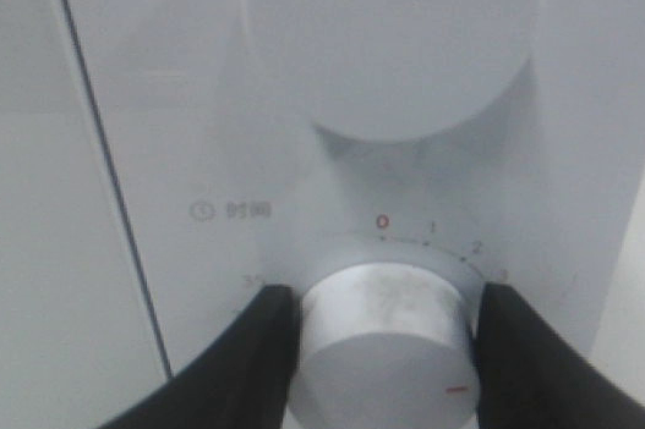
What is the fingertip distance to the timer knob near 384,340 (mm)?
It's 17 mm.
